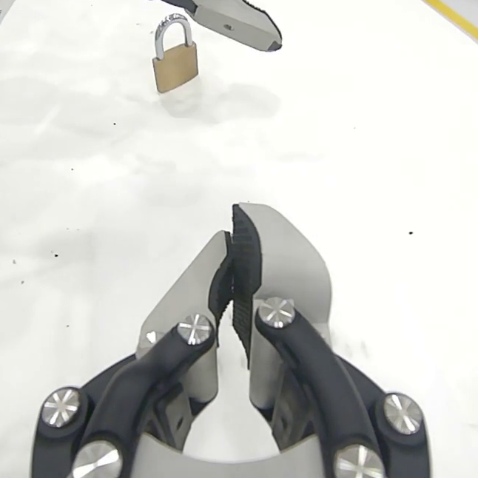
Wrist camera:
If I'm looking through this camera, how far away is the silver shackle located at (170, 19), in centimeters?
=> Roughly 29.2 centimeters from the viewpoint.
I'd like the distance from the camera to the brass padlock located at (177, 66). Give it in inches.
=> Close to 12.9 inches.
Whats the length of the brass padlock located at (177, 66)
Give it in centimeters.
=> I'd put the brass padlock located at (177, 66) at 6.3 centimeters.
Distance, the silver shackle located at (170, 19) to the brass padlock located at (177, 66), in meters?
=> They're about 0.043 meters apart.
